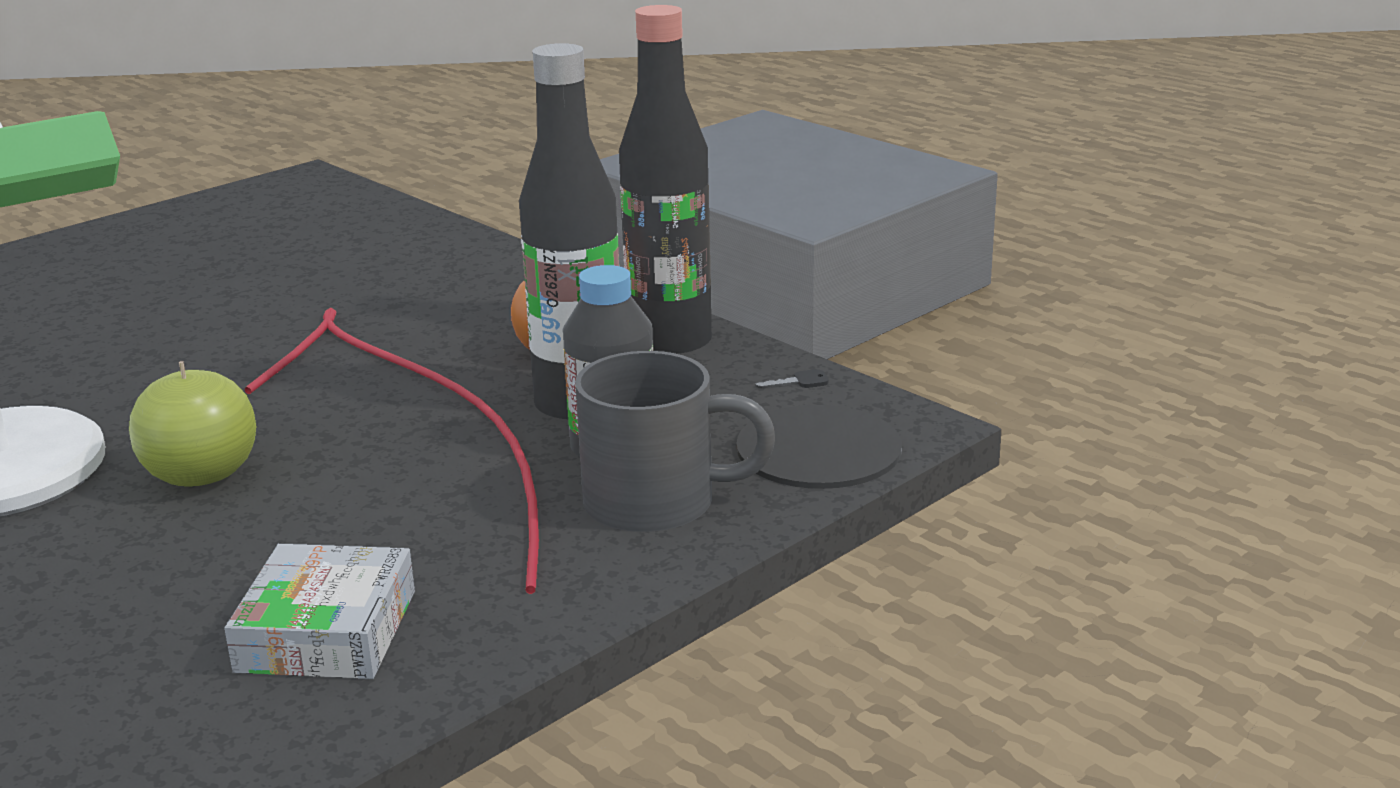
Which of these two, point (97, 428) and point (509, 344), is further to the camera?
point (509, 344)

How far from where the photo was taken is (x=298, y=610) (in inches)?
30.87

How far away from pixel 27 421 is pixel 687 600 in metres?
0.453

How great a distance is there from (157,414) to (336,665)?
0.229 meters

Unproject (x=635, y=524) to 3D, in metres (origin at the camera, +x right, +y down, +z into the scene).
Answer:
(-0.036, 0.073, 0.895)

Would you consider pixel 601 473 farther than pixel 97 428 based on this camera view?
No

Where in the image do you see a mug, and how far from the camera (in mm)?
[655,444], 873 mm

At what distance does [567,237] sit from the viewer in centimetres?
96.6

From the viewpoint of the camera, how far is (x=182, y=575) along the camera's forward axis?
0.867 m

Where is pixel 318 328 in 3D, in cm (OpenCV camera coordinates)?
(-27.4, -4.7, 114.7)

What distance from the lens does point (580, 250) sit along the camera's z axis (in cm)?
97.2

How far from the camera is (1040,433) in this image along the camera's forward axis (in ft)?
7.624

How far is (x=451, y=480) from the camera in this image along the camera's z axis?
3.130 ft

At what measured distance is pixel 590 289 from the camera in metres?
0.934

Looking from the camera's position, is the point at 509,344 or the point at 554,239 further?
the point at 509,344

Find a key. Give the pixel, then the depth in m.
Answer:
(800, 379), 1.060 m

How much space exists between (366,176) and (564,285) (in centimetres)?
257.8

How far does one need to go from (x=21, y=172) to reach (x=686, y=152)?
1.594 feet

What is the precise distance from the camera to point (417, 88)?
4068 millimetres
